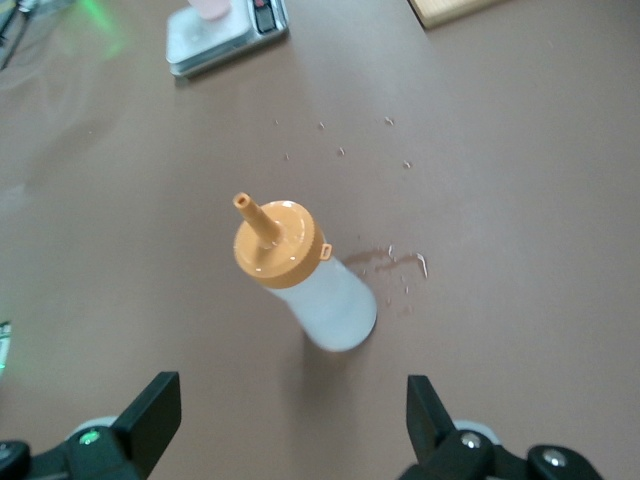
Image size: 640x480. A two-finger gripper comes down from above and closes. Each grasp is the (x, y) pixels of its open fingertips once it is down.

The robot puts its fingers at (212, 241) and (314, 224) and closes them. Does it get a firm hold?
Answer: Yes

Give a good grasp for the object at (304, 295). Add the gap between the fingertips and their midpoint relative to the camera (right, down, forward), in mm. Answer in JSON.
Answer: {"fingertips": [[229, 273], [291, 194]], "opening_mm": 59, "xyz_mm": [-36, -5, 227]}

